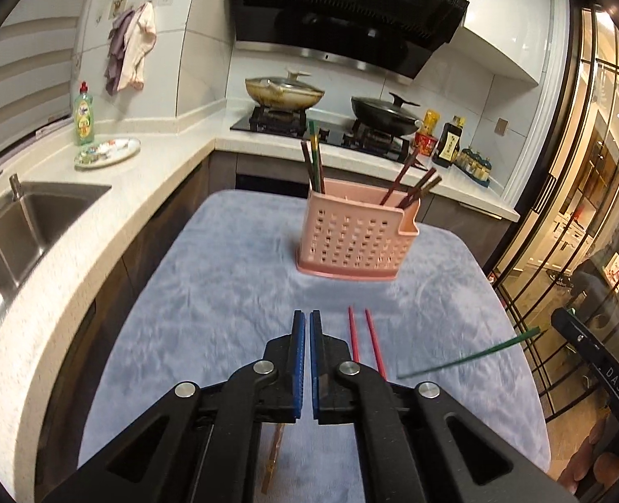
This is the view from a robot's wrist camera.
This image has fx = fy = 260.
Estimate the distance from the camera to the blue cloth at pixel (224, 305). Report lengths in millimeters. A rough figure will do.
approximately 338 mm

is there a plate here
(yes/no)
yes

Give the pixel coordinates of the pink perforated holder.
(356, 247)

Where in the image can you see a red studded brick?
not in the image

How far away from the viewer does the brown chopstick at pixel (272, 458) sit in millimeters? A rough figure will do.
approximately 195 mm

